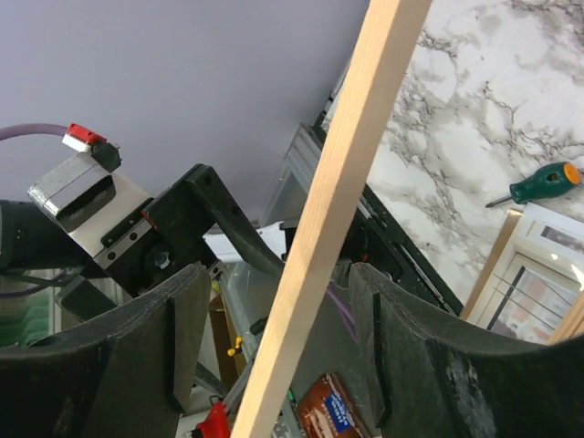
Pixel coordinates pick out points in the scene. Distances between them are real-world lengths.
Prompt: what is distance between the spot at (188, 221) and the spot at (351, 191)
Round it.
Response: As the crow flies, the spot at (188, 221) to the spot at (351, 191) is 18 centimetres.

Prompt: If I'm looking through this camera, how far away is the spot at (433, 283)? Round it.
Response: The spot at (433, 283) is at a depth of 50 centimetres.

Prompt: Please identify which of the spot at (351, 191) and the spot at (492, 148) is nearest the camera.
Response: Of the spot at (492, 148) and the spot at (351, 191), the one nearer the lens is the spot at (351, 191).

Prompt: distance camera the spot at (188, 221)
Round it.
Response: The spot at (188, 221) lies at roughly 29 centimetres from the camera.

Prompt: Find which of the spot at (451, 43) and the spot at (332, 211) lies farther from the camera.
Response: Looking at the spot at (451, 43) and the spot at (332, 211), the one further back is the spot at (451, 43).

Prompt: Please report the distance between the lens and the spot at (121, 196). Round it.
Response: Measured from the camera, the spot at (121, 196) is 26 centimetres away.

